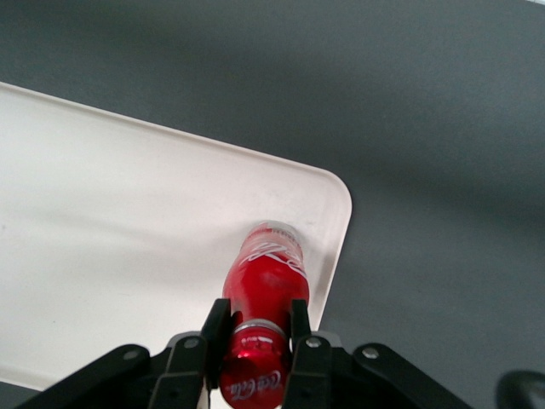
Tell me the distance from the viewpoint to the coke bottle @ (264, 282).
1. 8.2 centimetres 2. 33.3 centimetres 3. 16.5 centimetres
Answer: 3
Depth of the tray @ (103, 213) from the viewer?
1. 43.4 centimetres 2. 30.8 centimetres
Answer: 2
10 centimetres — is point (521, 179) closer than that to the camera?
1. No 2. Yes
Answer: 1
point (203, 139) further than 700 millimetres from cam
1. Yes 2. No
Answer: 2
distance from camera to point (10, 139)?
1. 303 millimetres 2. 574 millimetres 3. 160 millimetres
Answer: 1
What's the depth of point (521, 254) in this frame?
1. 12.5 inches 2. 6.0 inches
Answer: 1
